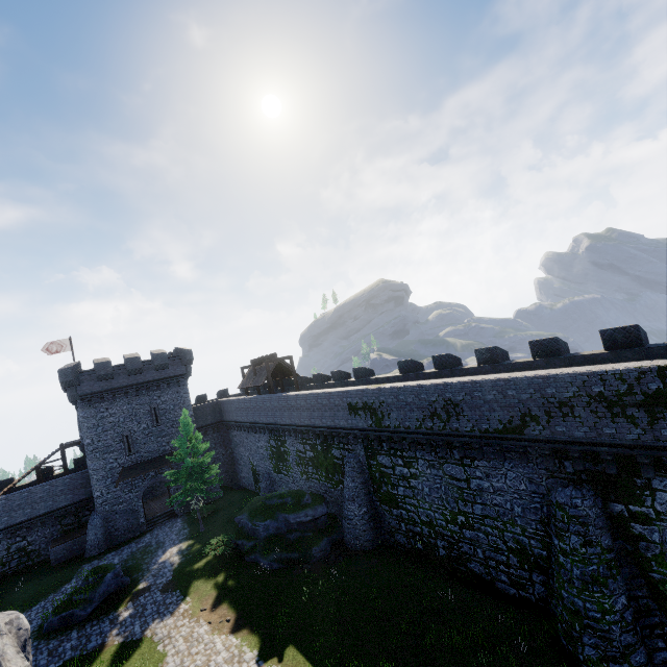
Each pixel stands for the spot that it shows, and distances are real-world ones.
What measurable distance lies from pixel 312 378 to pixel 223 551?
16325 mm

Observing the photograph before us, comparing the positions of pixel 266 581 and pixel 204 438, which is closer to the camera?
pixel 266 581

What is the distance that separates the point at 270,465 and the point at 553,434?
27.3 m

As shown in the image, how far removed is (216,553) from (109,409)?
18.0 meters

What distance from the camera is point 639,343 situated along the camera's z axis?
14.0 meters

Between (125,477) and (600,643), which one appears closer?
(600,643)

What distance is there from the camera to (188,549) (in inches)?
1041

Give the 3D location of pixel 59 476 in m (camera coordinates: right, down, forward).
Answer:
(-28.71, 15.04, 35.00)

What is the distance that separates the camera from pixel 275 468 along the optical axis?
33.0 meters

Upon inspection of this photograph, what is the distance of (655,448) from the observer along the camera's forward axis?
35.6 ft

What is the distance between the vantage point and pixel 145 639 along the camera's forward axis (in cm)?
1797

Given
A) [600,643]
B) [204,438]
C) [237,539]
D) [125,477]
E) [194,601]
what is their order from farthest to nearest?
[204,438]
[125,477]
[237,539]
[194,601]
[600,643]

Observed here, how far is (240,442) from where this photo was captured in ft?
129

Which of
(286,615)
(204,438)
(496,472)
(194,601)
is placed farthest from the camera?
(204,438)

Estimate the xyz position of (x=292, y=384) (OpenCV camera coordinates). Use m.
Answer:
(-4.50, 5.53, 36.47)

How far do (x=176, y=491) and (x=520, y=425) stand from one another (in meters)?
34.5

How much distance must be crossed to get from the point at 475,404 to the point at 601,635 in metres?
8.51

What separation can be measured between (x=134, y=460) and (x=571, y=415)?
3681 cm

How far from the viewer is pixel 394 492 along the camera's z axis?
68.4 feet

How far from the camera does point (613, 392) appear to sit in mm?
11438

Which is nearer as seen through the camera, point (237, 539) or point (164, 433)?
point (237, 539)

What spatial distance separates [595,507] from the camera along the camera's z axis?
12.4 m

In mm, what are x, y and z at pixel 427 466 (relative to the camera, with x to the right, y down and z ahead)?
(5254, 7402, 18578)
